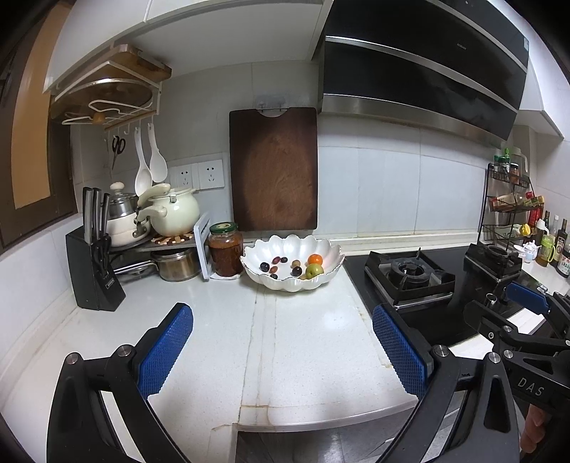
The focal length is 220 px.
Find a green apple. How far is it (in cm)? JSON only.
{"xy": [313, 269], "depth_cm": 55.7}
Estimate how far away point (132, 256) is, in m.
0.64
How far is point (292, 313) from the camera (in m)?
0.47
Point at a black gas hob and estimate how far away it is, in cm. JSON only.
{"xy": [440, 322], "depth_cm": 37.0}
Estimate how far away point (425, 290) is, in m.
0.43
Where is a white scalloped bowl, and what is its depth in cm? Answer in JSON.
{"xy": [294, 248], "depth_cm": 72.5}
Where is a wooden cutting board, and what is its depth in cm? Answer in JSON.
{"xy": [271, 151], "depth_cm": 62.2}
